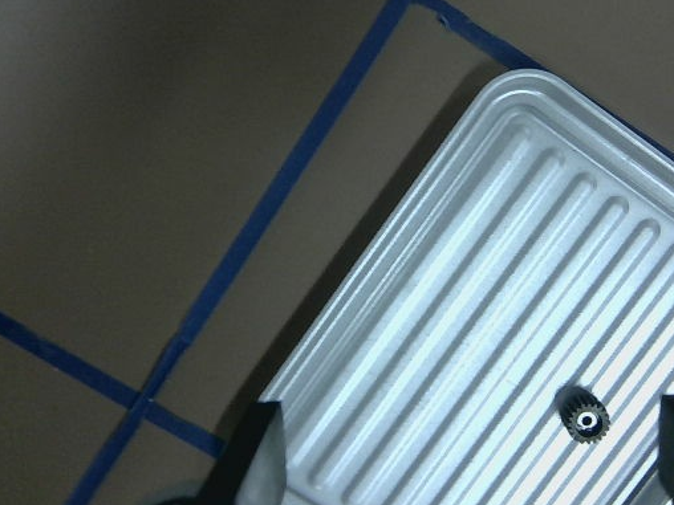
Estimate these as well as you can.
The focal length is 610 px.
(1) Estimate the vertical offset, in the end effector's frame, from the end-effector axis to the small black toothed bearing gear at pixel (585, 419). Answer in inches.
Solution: down: 2.6
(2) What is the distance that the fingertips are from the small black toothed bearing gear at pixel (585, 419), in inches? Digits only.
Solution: 6.5
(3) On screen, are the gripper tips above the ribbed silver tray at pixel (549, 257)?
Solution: no
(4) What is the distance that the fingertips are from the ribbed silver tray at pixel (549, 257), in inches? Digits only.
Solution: 5.9
